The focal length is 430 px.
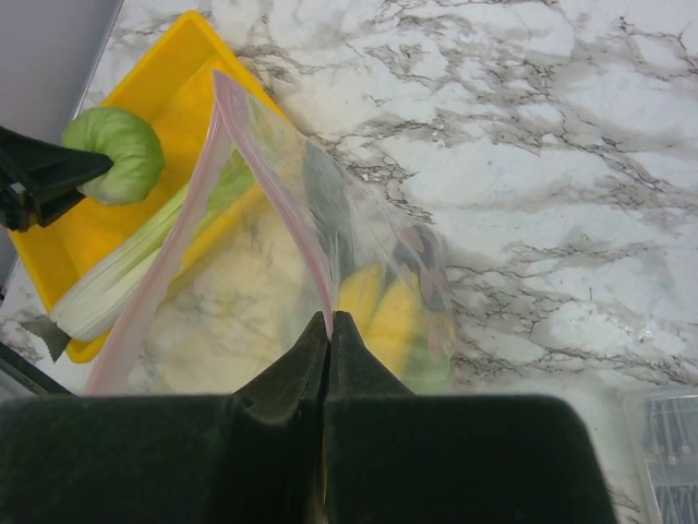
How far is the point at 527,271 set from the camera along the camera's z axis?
409mm

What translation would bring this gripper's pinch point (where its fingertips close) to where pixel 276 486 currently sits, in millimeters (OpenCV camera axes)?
(-3, 8, -96)

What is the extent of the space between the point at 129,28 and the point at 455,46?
1.549 feet

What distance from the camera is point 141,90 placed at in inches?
20.90

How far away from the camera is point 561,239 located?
0.403m

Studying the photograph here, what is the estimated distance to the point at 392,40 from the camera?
48.1 cm

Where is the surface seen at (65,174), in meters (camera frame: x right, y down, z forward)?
(-0.268, -0.084, 0.396)

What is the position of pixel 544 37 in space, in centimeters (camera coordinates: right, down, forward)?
(19.5, -22.9, 42.9)

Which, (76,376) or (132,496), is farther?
(76,376)

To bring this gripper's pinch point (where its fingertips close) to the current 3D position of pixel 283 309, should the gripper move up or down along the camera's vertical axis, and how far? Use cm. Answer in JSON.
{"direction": "down", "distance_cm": 3.1}

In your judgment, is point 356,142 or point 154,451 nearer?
point 154,451

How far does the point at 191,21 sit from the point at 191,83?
83 millimetres

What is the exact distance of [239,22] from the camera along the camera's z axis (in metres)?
0.551

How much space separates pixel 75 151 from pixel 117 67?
0.898ft

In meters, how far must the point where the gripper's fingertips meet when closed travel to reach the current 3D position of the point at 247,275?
0.373

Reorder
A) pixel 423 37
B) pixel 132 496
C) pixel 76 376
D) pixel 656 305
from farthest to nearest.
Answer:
pixel 76 376, pixel 423 37, pixel 656 305, pixel 132 496

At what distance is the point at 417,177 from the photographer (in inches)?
17.85

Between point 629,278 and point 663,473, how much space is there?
0.538ft

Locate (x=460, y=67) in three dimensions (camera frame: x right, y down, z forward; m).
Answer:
(0.116, -0.209, 0.452)

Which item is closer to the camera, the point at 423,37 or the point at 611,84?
the point at 611,84

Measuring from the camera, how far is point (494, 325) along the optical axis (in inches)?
16.24

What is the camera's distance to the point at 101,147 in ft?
1.391

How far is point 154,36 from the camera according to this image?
1.950ft

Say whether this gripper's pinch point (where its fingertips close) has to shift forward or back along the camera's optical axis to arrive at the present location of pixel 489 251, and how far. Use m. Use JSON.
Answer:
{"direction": "forward", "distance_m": 0.273}

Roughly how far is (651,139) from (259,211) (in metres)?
0.405

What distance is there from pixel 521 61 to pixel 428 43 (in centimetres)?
10.3

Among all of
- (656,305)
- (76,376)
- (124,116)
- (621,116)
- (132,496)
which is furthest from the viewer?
(76,376)
